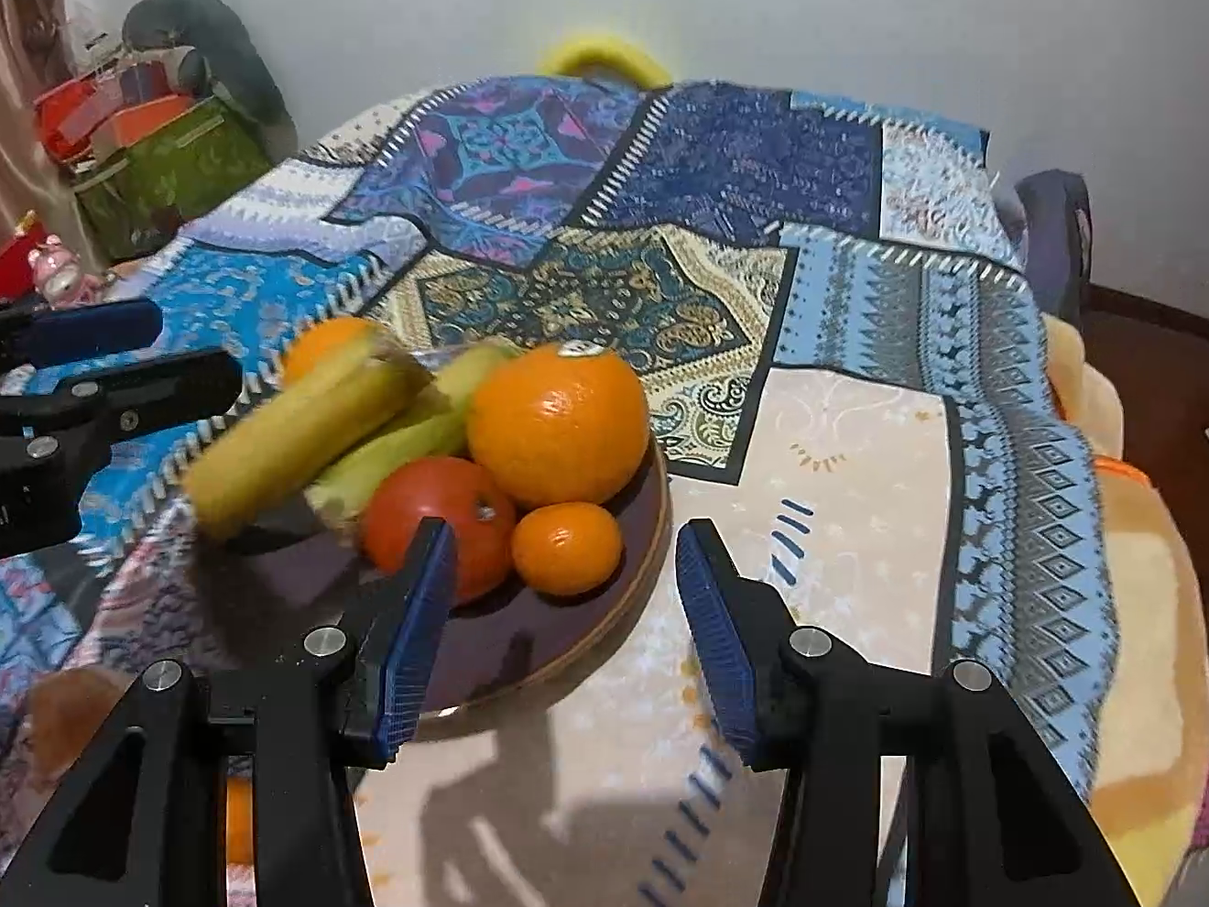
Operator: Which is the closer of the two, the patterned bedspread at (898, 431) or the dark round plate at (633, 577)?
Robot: Looks like the dark round plate.
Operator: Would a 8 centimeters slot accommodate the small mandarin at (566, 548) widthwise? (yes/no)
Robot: Yes.
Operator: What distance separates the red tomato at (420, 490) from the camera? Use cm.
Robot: It's about 16.7 centimeters away.
